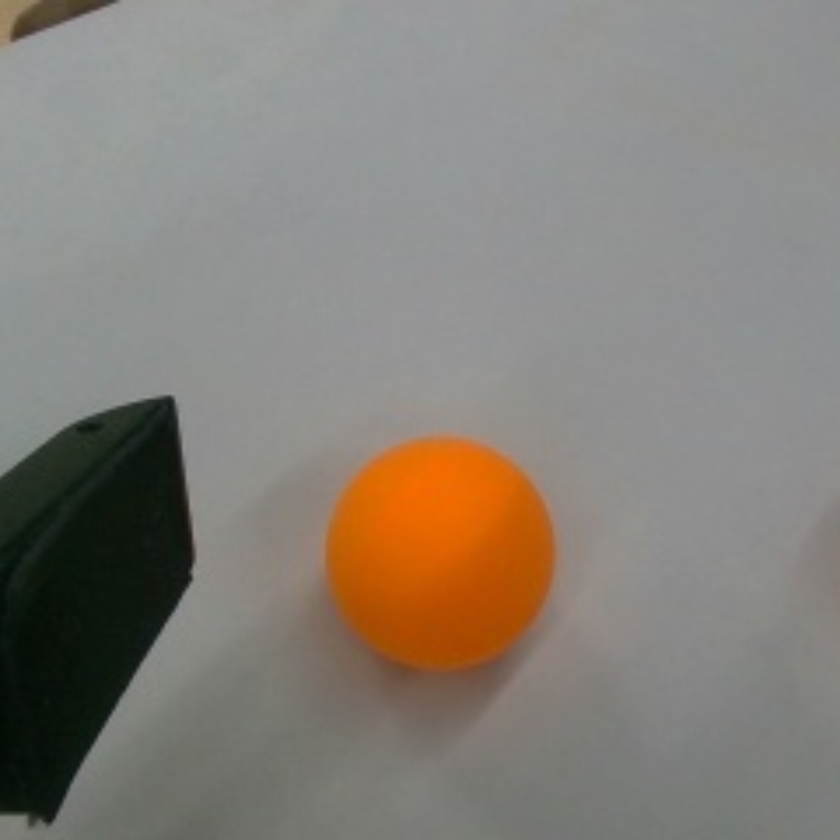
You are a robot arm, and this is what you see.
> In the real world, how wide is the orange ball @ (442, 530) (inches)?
1.5 in
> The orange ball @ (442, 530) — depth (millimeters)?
121 mm
